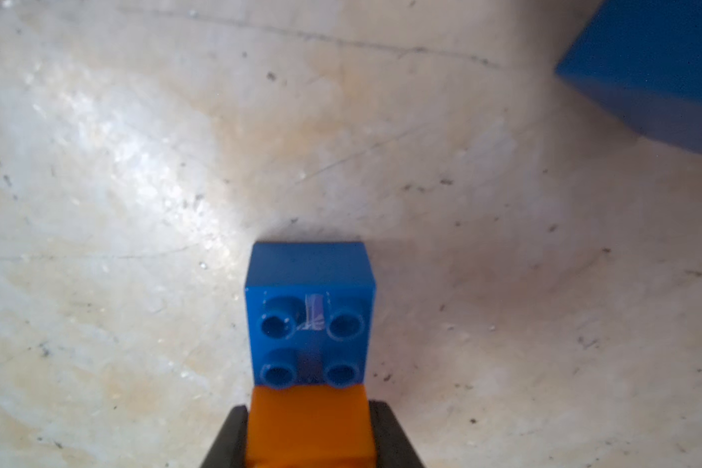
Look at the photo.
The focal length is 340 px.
- the blue brick at (311, 285) width (inches): 1.2
- depth reading for the blue brick at (311, 285) (inches): 3.2
